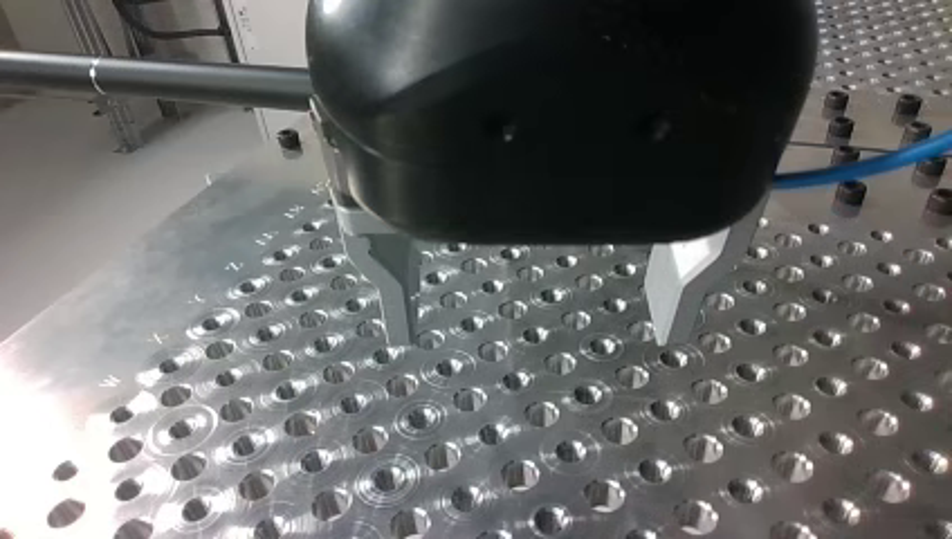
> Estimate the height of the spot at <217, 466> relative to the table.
0 inches.
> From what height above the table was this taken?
5 inches.
